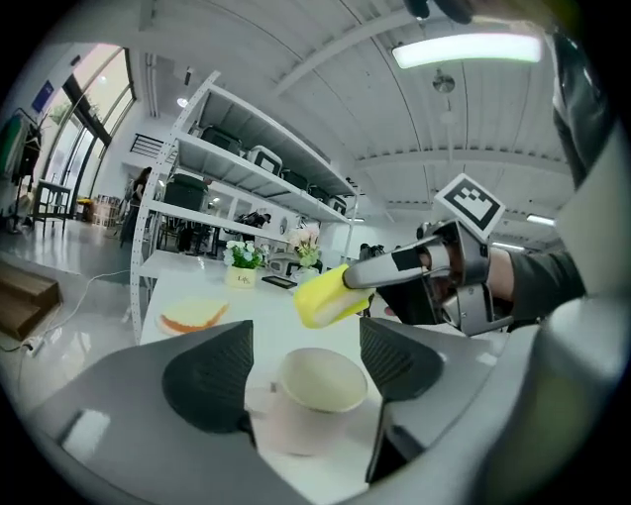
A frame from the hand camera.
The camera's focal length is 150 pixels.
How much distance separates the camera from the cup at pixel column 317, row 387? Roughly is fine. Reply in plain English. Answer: That's 10 centimetres.
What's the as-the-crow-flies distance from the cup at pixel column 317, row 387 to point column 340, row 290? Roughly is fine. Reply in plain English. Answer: My estimate is 9 centimetres.
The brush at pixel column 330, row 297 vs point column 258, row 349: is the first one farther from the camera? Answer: No
